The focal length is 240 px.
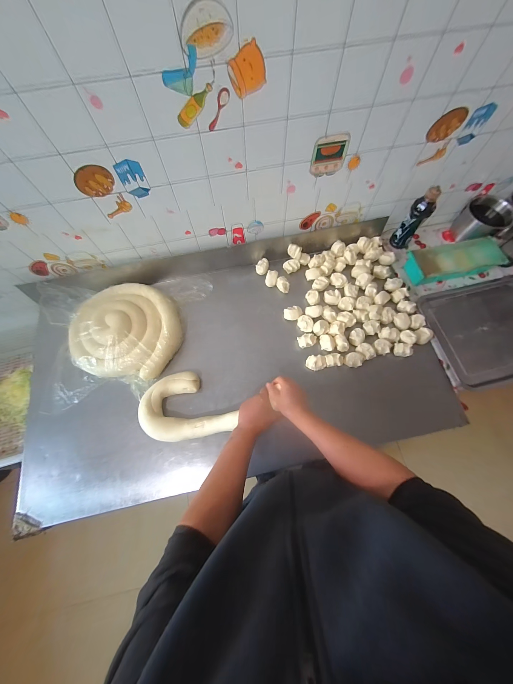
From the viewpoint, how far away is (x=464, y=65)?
0.51 meters

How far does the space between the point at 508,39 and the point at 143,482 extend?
130.6 centimetres

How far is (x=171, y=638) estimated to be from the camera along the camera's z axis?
196 mm

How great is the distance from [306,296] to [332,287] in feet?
0.37

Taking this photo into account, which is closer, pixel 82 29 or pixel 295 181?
pixel 82 29

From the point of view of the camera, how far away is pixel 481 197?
2.804 ft

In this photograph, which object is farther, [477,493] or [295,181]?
[477,493]

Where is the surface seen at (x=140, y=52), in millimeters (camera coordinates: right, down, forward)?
(-194, -483, 400)

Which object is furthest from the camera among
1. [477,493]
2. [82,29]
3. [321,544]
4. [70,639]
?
[477,493]

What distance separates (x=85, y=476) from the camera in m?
0.68

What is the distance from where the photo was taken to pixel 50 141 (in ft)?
1.56

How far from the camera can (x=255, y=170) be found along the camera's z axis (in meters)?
0.62

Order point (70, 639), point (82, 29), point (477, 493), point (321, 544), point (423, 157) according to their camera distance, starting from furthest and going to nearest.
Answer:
point (477, 493) → point (70, 639) → point (423, 157) → point (82, 29) → point (321, 544)

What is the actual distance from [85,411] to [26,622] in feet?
4.60

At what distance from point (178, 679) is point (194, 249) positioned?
878 mm

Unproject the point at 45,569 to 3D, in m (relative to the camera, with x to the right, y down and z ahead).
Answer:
(-1.127, 1.211, 1.277)

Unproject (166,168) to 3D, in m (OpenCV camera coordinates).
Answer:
(-0.213, -0.414, 0.571)

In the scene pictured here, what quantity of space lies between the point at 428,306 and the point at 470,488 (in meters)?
1.38

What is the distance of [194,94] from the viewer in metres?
0.46

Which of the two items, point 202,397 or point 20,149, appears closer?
point 20,149

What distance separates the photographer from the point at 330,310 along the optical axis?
0.80m

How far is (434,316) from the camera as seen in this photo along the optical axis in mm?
824

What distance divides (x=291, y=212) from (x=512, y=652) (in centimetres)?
86.5
